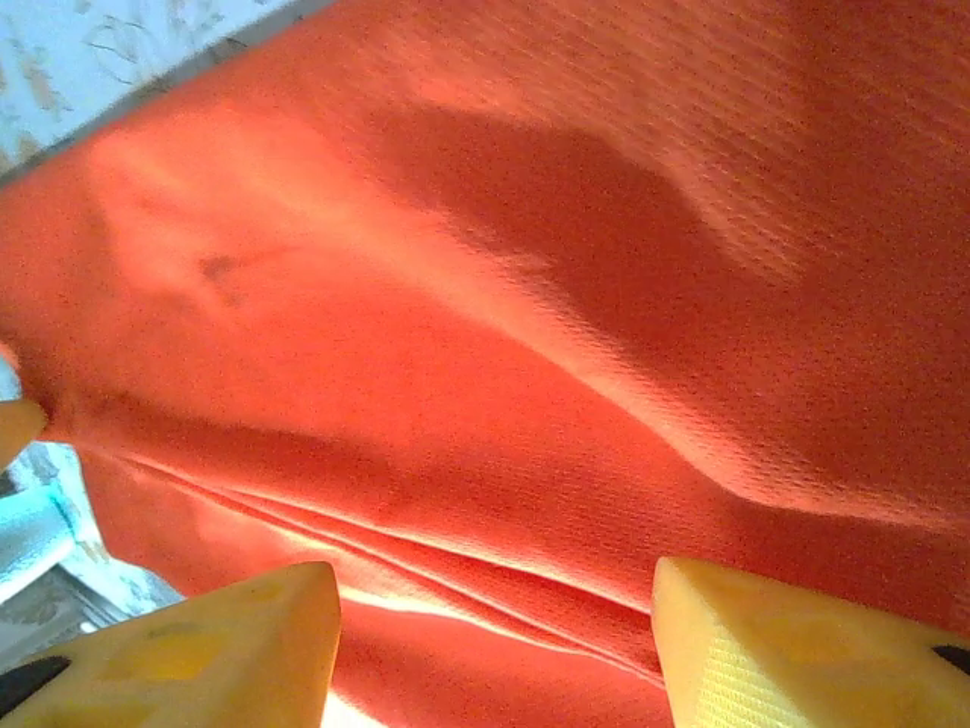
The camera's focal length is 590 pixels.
(1) From the tips of the fingers, how far forward along the approach axis is the orange cloth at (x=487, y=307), in mm? A rough figure will do.
Solution: 43mm
(2) left/right + up/down from the gripper axis to the orange cloth
(in mm) A rough figure will do.
Solution: left: 1mm, up: 32mm
